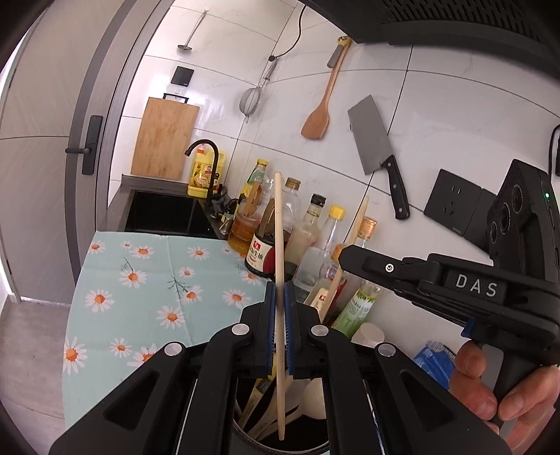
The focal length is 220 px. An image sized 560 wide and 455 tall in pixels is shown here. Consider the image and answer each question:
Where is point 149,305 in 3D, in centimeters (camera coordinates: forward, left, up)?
(32.8, 24.1, -13.0)

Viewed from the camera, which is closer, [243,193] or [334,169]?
[334,169]

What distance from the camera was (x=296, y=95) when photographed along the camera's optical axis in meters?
0.636

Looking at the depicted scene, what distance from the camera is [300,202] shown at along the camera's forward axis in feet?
1.761

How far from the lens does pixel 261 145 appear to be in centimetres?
79.5

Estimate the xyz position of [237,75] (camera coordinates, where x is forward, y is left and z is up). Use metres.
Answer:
(0.821, 0.211, 0.764)

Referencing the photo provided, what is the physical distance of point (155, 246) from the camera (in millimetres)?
498

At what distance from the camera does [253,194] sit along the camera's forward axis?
578 mm

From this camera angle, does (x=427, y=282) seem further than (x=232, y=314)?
No

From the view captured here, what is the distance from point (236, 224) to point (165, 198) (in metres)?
0.481

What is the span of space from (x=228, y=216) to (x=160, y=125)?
54.1 centimetres

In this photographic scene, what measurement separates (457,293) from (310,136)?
572mm

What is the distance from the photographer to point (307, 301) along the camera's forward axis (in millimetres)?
384

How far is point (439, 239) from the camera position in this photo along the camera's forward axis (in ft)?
0.965

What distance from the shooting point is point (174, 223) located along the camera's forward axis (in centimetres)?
94.2

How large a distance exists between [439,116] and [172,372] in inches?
18.95

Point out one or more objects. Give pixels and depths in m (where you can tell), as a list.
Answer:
- cleaver (375, 140): 0.390 m
- dark utensil holder (308, 450)
- black sink (161, 214): 0.889 m
- upright wooden chopstick (278, 228): 0.142 m

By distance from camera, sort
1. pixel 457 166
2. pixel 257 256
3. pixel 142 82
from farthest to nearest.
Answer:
pixel 142 82 > pixel 257 256 > pixel 457 166
